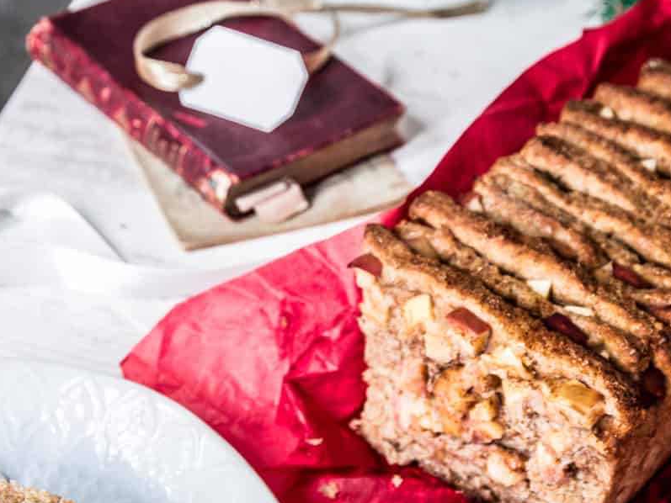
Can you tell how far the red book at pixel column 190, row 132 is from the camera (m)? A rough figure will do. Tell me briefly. Roughly 0.94 metres.
